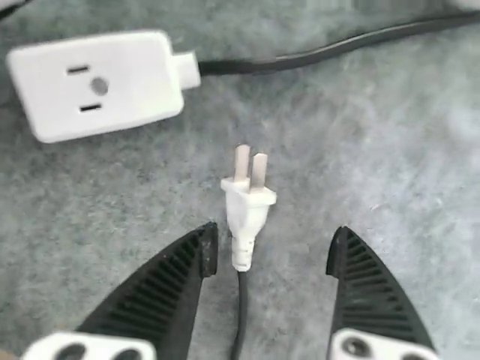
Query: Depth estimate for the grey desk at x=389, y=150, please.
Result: 15.5 centimeters
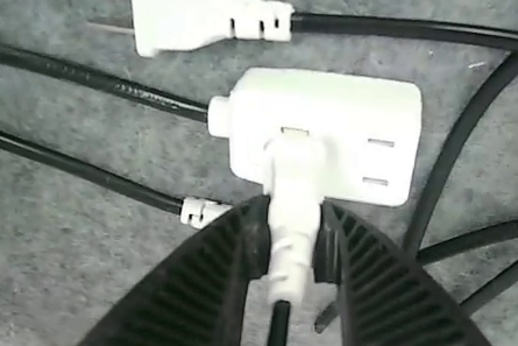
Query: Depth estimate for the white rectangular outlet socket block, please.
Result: 14.0 centimeters
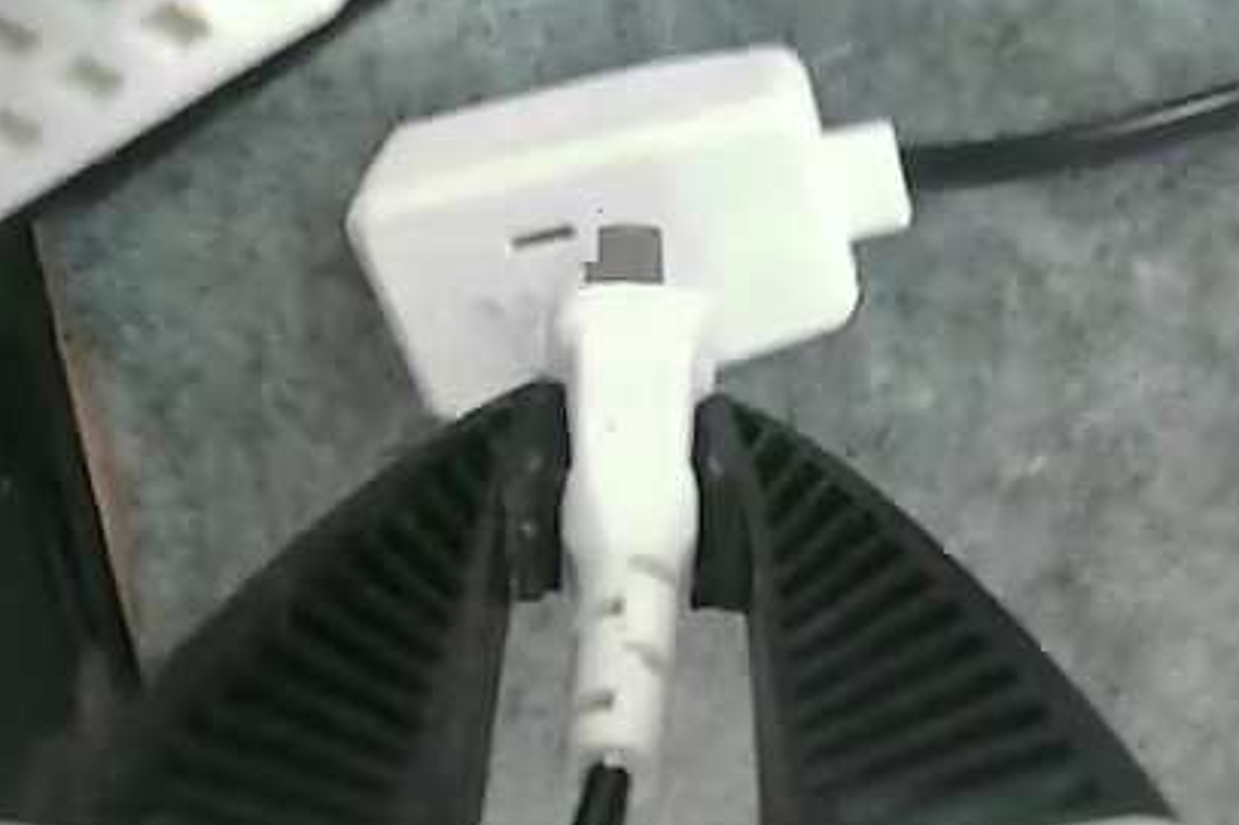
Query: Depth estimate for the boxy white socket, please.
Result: 13.7 centimeters
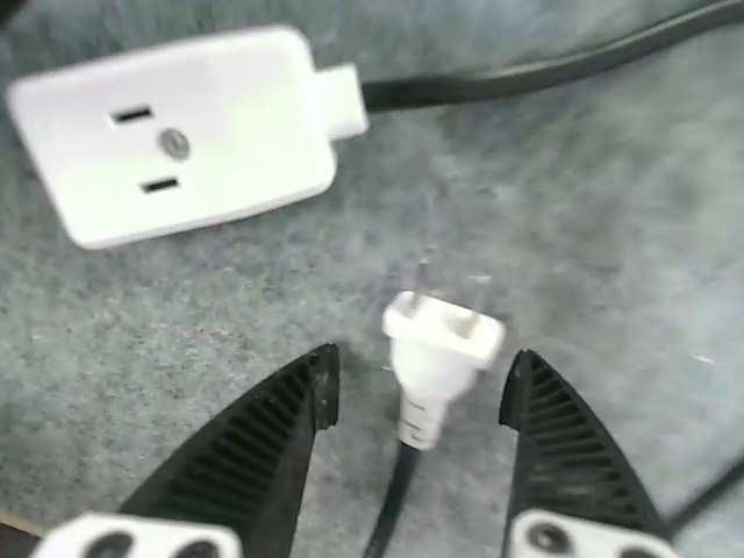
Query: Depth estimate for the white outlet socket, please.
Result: 8.7 centimeters
